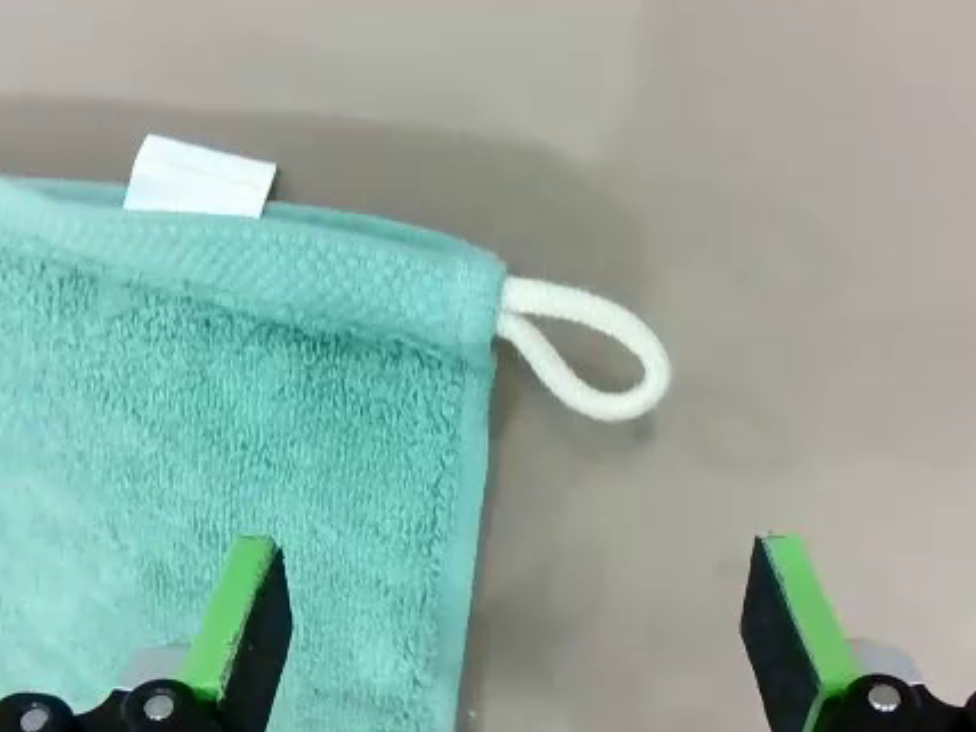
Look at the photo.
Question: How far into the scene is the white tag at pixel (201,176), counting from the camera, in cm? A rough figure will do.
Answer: Approx. 16 cm

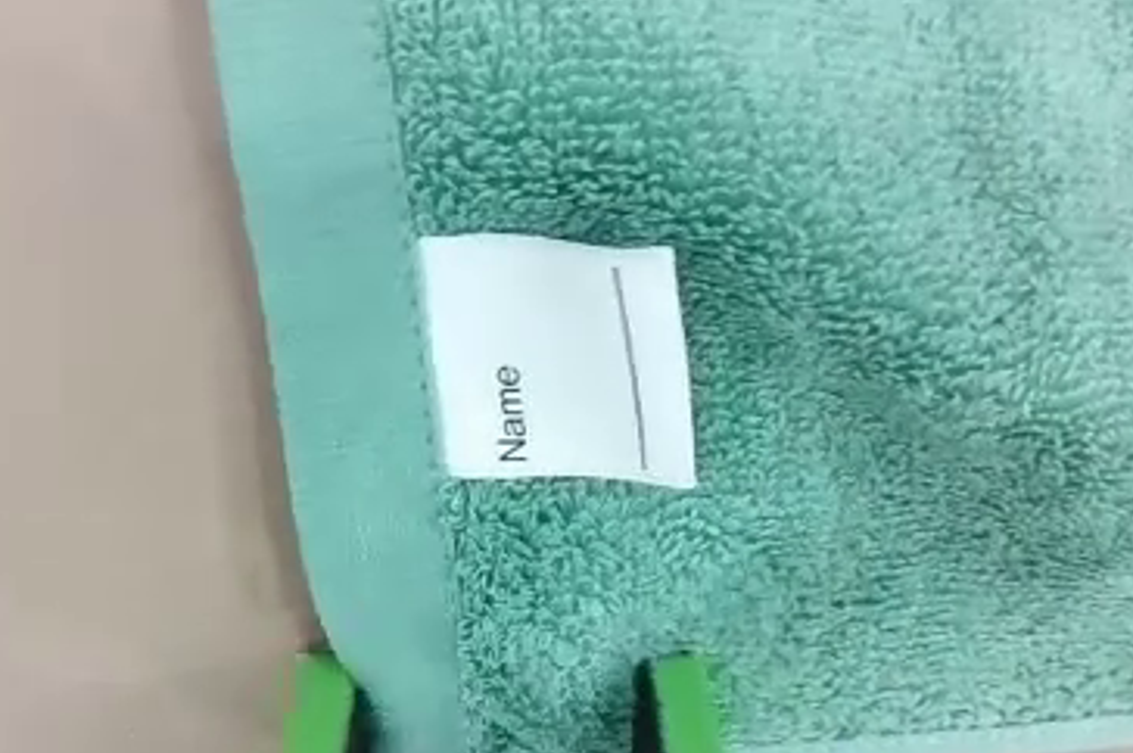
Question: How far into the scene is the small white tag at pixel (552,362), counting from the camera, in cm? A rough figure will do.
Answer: Approx. 13 cm

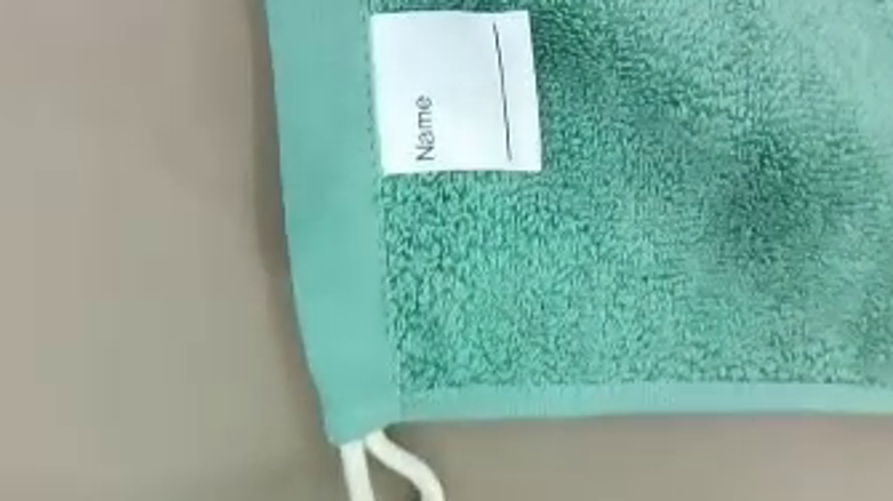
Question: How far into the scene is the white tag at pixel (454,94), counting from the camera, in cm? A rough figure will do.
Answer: Approx. 18 cm

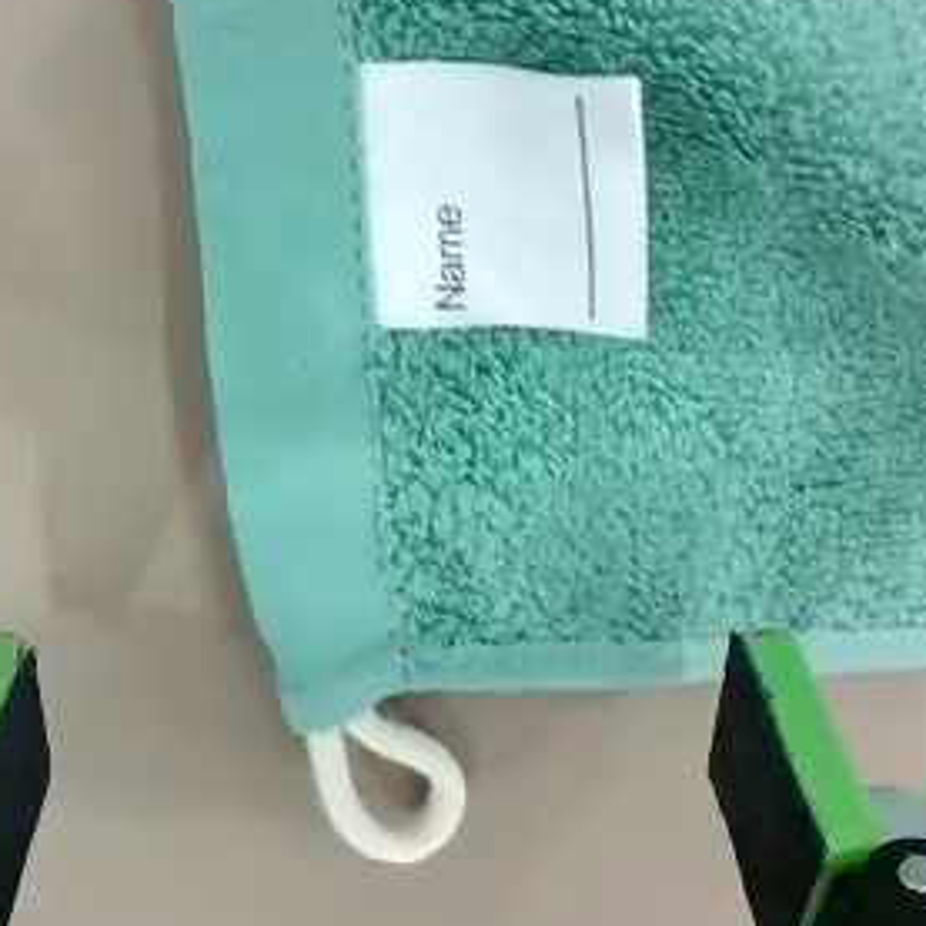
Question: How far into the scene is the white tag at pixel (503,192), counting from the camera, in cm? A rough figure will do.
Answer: Approx. 13 cm

